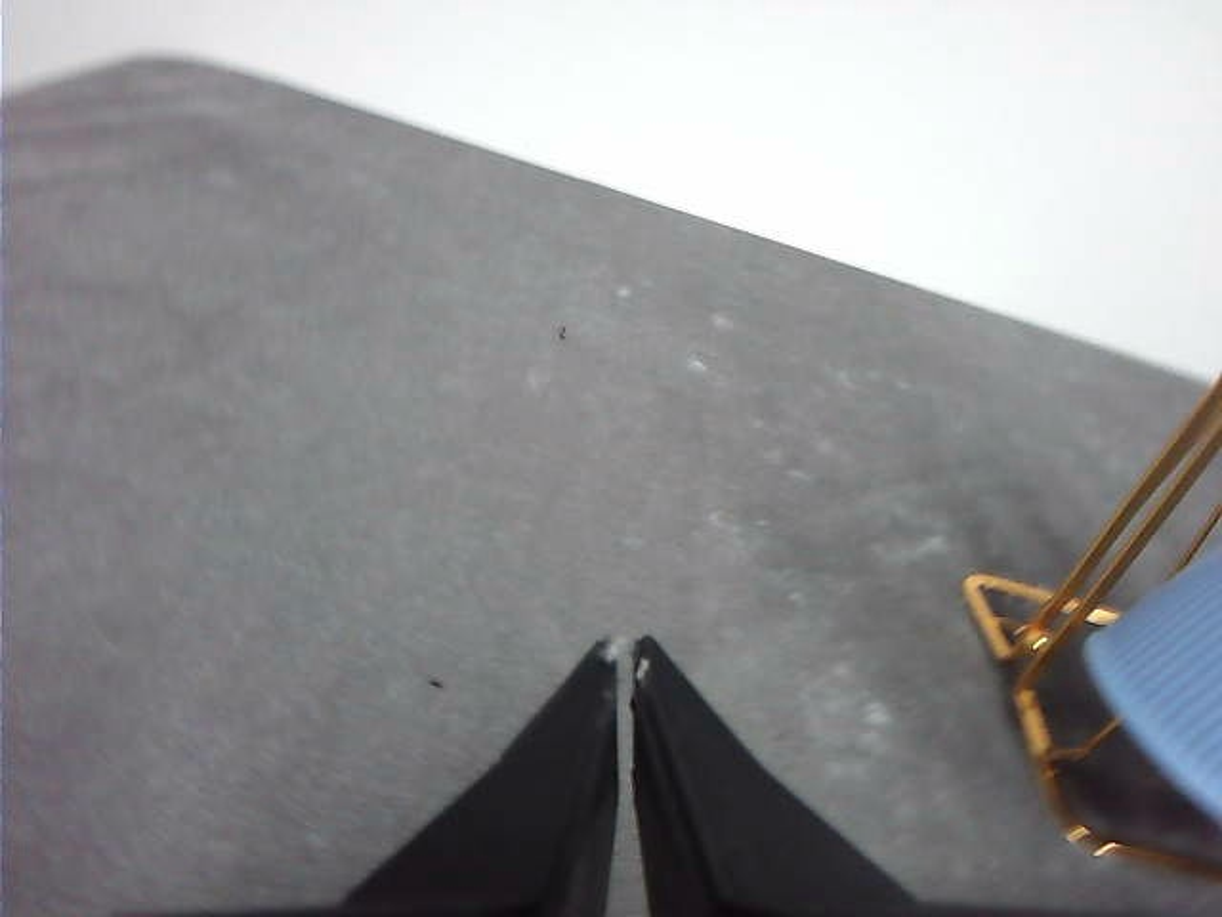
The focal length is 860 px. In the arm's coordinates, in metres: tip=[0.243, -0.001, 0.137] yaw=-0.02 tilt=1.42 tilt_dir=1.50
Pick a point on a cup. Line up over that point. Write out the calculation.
Cup: at (1163, 667)
Going straight down, the gripper lands: below the picture
Error right in the picture ≈ 0.186 m
Error up in the picture ≈ 0.107 m
Picture right, in the arm's axes = (cos(yaw), sin(yaw)) = (cos(-0.02), sin(-0.02)) = (1.000, -0.020)
Picture up, in the arm's axes = (-sin(yaw), cos(yaw)) = (0.020, 1.000)
Move = error right × picture right + error up × picture up = 0.186 × (1.000, -0.020) + 0.107 × (0.020, 1.000) = (0.188, 0.103) m
New position = tip + move = (0.243, -0.001) + (0.188, 0.103) = (0.431, 0.102) m
Distance to move = √(0.188² + 0.103²) = 0.214 m
Lined up to begin with (within 0.02 m)? 0.214 ≥ 0.02, so no
